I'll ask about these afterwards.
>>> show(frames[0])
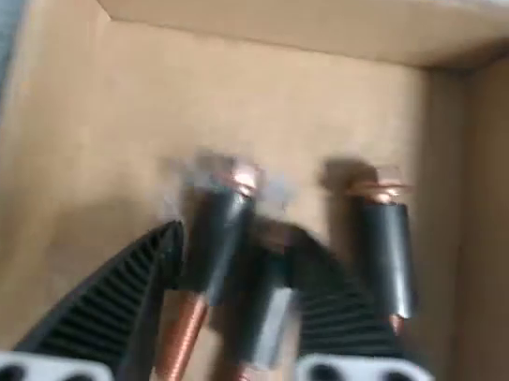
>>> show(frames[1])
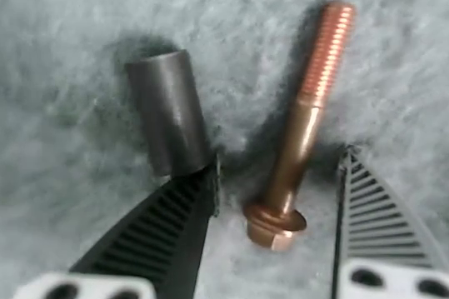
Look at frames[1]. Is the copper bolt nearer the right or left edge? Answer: right
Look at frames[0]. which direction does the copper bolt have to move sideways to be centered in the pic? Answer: right
